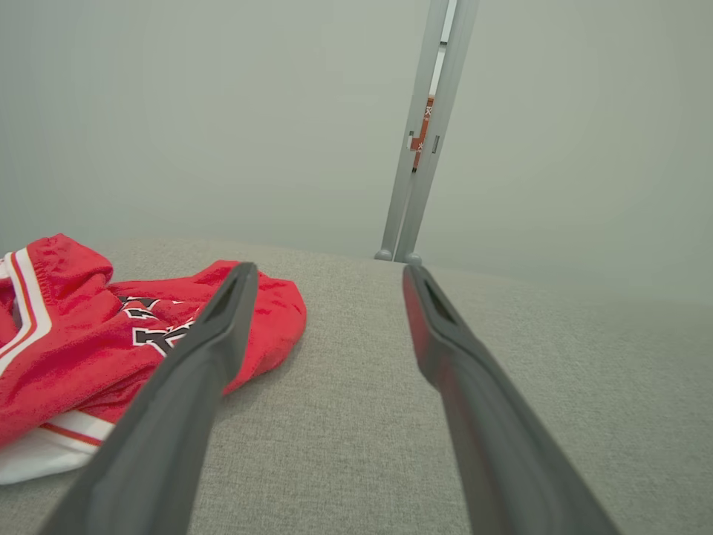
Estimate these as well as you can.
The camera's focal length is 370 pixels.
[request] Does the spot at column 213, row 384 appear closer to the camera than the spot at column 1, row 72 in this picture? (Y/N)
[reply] Y
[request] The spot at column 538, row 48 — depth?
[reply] 67.2 cm
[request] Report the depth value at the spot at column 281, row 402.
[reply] 25.7 cm
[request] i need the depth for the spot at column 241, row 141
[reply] 70.3 cm
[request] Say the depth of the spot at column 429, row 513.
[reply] 21.3 cm
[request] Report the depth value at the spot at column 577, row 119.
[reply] 73.6 cm
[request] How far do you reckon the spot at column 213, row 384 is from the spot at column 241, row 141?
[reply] 72.0 cm
